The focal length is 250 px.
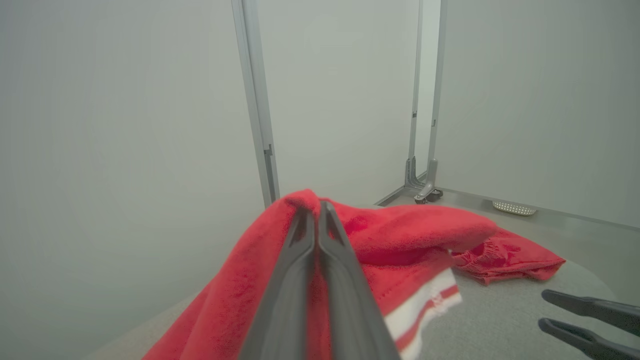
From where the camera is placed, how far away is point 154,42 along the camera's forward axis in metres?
0.467

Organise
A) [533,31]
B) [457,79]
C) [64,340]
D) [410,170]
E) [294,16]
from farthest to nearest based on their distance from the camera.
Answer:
[410,170], [457,79], [533,31], [294,16], [64,340]

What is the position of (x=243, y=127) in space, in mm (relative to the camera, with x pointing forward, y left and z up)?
(643, 192, 124)

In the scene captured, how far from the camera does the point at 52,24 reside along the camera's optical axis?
354 mm

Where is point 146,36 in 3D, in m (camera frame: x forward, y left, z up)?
(0.455, 0.321, 0.262)

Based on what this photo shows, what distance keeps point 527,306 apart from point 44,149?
2.456 feet

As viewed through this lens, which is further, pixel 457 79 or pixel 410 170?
pixel 410 170

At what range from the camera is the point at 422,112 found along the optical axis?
1.224 meters

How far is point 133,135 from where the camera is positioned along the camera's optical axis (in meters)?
0.475

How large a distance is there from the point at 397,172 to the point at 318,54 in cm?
71.8

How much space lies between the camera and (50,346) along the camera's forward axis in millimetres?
437

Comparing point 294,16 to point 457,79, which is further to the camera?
point 457,79

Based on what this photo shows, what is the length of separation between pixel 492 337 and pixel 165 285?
64.2 centimetres

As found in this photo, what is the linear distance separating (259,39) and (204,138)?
28.5 centimetres

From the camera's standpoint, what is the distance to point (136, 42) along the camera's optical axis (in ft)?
1.458

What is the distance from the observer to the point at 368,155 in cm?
104.7

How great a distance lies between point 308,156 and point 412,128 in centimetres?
68.7

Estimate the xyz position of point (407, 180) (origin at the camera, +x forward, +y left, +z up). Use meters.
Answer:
(1.302, -0.469, -0.029)

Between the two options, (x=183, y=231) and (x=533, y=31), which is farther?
(x=533, y=31)

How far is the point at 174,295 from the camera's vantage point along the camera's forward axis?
1.965ft

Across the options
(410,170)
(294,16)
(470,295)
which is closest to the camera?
(470,295)

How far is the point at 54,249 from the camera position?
42.1cm

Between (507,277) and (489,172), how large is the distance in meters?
0.771
